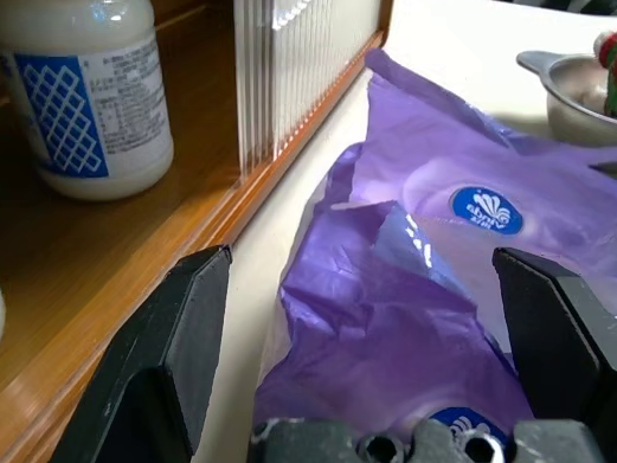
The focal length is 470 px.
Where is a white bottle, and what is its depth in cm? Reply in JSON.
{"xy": [68, 17], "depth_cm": 16.7}
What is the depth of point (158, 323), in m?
0.07
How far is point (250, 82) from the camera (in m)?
0.20
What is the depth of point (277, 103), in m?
0.22
